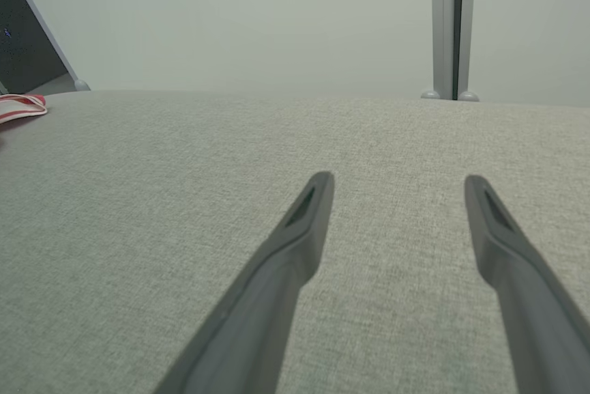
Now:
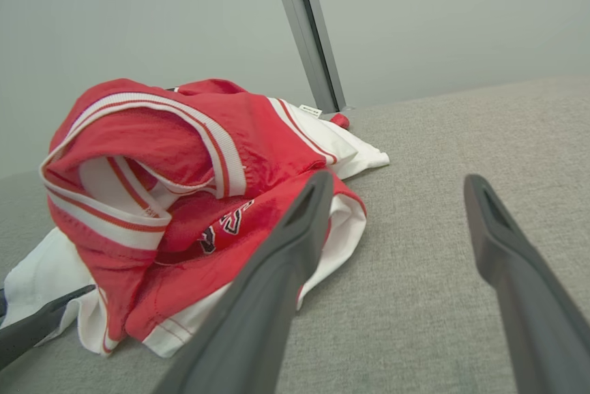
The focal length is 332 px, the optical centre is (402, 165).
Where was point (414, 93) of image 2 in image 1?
[556, 93]
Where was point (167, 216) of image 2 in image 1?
hidden
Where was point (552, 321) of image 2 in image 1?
on the gripper
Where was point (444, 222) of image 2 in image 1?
out of view
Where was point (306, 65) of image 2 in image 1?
[436, 33]
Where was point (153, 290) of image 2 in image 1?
out of view
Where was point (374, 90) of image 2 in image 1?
[508, 79]
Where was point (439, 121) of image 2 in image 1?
out of view
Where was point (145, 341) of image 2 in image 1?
out of view
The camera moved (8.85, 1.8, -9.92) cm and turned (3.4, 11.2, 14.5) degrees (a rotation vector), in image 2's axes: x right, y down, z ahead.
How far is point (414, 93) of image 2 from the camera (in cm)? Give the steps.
Same point in image 1: (556, 93)
Lens distortion: small
With the camera's turn undone = (556, 93) rotated by (-3.4, -11.2, -14.5) degrees = (464, 91)
Shift in x = 464 - 414 = 50 px
Pixels from centre = 464 - 402 = 62 px
Depth = (focal length · move right - pixels from centre · move ahead) / shift = (332 · 8.85 - 62 · (-9.92)) / 50 = (2938.2 - (-615.04)) / 50 = 3553.24 / 50 = 71.1 cm
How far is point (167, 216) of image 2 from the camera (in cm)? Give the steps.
Same point in image 1: hidden, so can't triangulate
Estimated depth ≈ 18.6 cm
